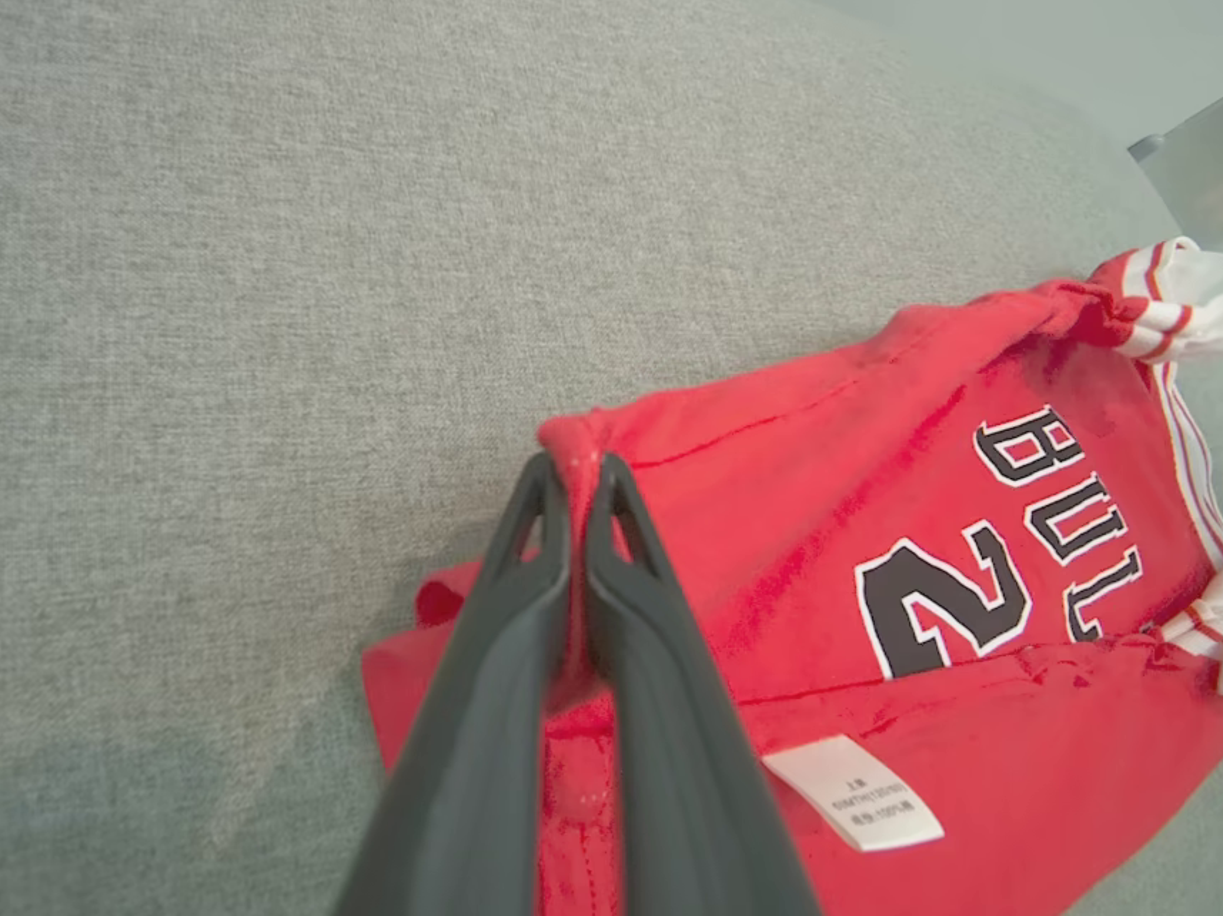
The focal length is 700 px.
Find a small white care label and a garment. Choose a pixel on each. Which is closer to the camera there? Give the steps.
Small white care label: pixel (852, 789), depth ≈ 16.2 cm
Garment: pixel (948, 535), depth ≈ 23.7 cm
Depths: 16.2 < 23.7
Closer: small white care label
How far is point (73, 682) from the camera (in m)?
0.127
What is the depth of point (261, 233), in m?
0.172
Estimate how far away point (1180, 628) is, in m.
0.270
